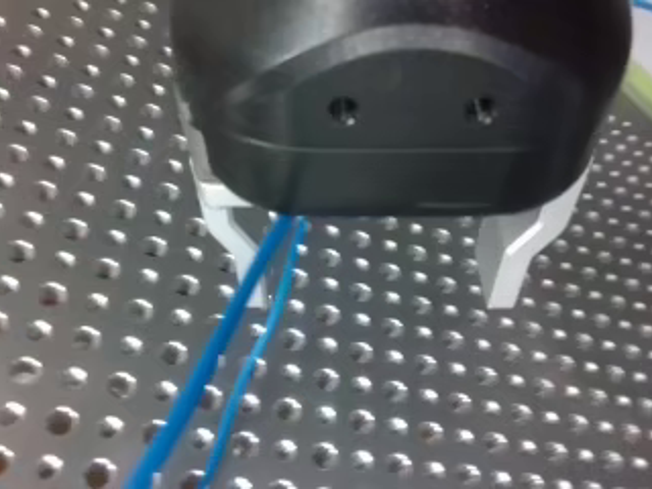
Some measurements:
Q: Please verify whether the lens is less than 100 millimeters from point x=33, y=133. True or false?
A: False.
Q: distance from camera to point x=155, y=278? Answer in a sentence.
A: Its depth is about 228 millimeters.
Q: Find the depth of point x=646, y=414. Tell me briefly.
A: About 276 millimeters from the camera.
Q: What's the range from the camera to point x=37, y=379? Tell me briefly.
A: Somewhere near 191 millimeters.
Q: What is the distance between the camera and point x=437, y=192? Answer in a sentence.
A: The camera is 88 millimeters from point x=437, y=192.
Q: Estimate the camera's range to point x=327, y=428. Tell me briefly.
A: Depth: 217 millimeters.
